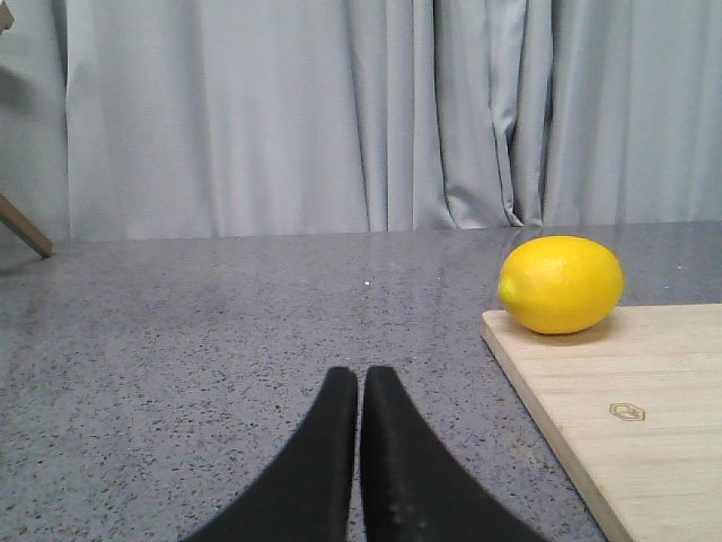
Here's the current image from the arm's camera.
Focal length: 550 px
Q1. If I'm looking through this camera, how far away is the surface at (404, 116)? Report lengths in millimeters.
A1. 691

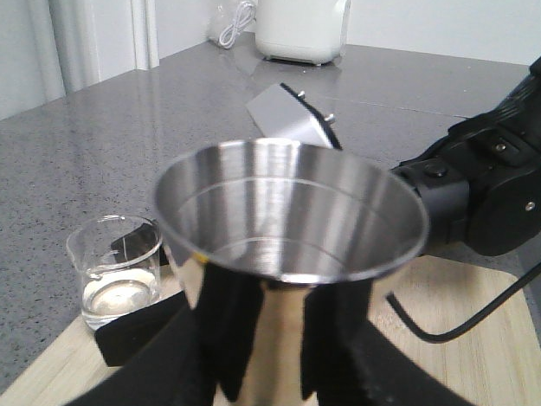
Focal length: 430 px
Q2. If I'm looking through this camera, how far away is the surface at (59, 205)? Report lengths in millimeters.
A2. 406

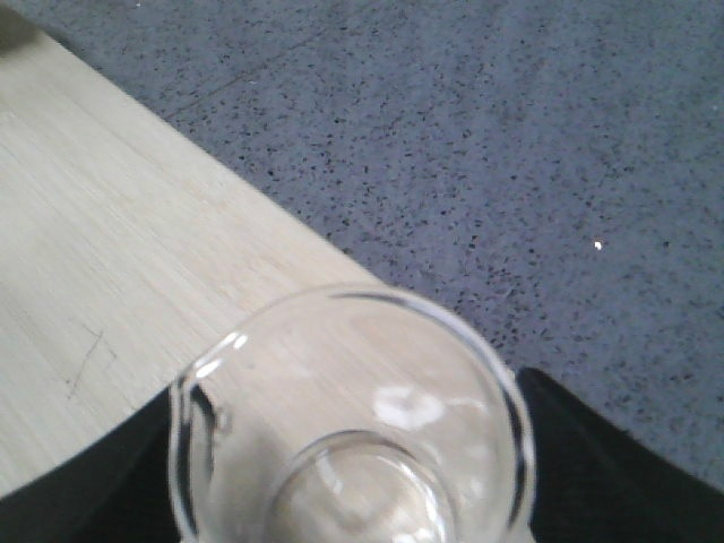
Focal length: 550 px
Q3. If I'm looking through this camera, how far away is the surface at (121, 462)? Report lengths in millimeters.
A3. 79

